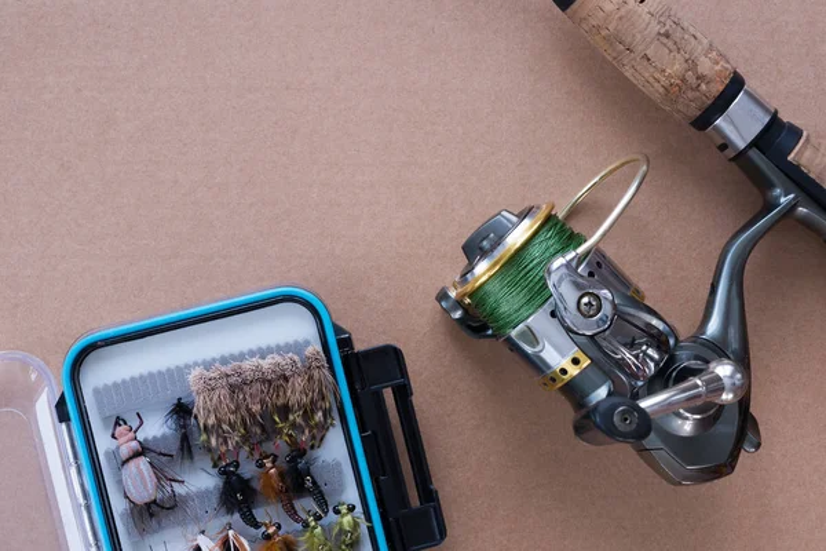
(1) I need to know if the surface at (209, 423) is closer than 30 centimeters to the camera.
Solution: no
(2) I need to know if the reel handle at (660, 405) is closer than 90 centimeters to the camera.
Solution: yes
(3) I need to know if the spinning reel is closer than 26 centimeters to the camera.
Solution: no
